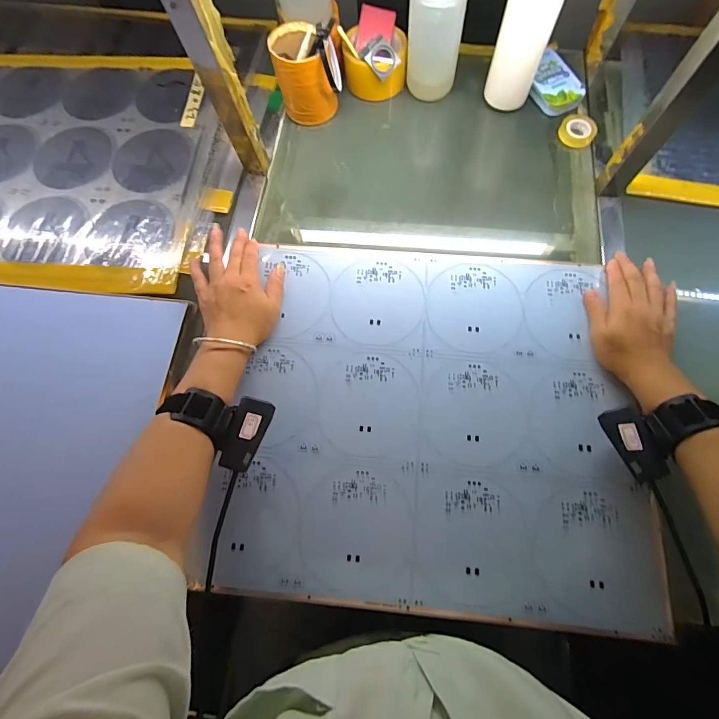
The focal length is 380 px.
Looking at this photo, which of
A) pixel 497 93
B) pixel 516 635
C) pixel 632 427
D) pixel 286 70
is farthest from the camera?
pixel 497 93

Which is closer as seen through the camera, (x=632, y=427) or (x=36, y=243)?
(x=632, y=427)

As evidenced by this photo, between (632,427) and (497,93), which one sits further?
(497,93)

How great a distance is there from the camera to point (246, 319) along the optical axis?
0.45 meters

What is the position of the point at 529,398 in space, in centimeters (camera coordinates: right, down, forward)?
(20.0, 4.4, 44.8)

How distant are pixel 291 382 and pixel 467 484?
0.23 metres

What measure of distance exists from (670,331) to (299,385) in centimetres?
42.4

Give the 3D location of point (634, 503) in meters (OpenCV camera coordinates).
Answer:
(0.279, 0.144, 0.392)

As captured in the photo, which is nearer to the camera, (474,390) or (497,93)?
(474,390)

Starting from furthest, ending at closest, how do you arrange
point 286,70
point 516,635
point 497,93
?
point 497,93 → point 286,70 → point 516,635

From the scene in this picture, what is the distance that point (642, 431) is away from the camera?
0.37 m

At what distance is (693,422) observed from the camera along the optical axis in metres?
0.35

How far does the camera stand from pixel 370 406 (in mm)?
458

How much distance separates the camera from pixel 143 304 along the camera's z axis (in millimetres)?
752

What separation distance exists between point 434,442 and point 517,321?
0.598 feet

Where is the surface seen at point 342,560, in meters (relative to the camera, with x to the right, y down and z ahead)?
(-0.016, 0.205, 0.421)

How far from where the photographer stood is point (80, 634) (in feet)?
0.81

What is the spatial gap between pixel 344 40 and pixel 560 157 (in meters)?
0.35

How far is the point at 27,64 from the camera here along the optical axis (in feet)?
2.02

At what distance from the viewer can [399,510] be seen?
430mm

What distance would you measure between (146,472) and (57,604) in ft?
0.32

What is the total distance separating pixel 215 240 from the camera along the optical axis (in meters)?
0.48

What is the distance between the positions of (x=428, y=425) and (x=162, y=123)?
0.59 meters
